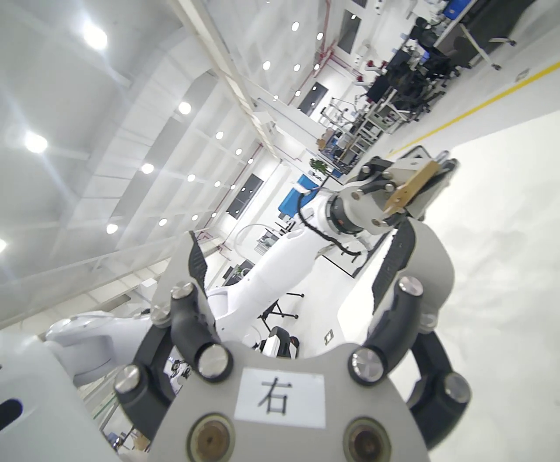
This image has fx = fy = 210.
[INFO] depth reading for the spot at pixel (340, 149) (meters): 5.5
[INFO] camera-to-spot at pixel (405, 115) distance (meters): 4.0
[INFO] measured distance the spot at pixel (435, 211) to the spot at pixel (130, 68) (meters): 3.7
